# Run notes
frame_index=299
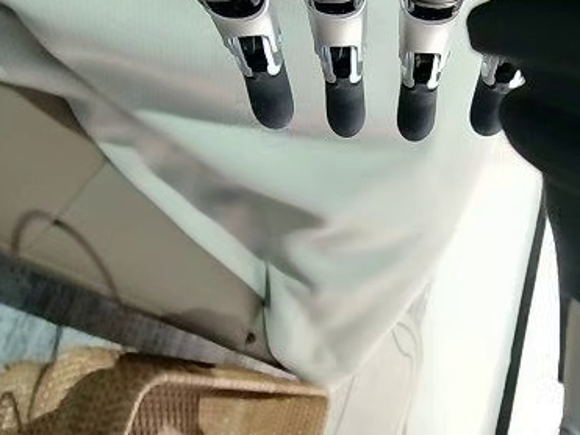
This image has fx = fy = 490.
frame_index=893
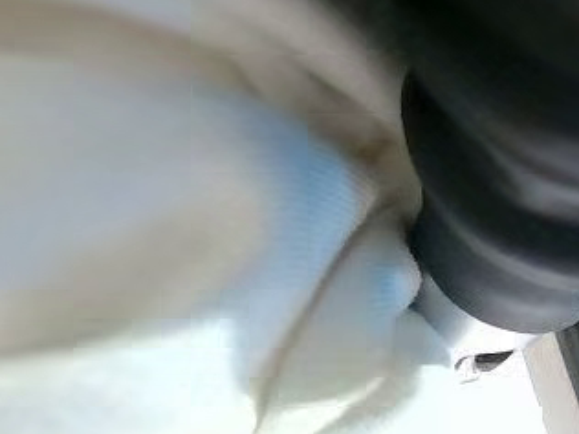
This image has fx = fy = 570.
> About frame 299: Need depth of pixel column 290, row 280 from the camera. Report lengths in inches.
~17.1 in
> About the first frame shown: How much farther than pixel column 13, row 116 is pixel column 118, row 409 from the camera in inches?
~4.2 in
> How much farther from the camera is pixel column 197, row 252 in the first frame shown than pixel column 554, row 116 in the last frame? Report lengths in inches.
11.9 in
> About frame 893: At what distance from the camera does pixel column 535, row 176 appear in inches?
~3.9 in
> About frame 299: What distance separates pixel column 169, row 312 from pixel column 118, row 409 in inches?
~3.2 in
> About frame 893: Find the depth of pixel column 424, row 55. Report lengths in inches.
~3.6 in
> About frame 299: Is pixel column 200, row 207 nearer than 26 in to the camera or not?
Yes
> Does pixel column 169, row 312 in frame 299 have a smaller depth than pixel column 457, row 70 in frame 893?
No
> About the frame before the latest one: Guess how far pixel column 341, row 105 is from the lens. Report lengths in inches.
~6.3 in
